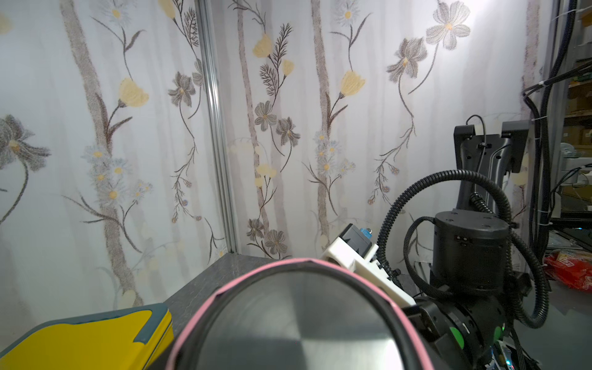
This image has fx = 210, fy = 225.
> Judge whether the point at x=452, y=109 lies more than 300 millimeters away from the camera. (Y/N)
Y
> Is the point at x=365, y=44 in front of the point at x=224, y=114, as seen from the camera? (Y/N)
Y
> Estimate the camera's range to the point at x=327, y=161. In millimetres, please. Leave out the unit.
744
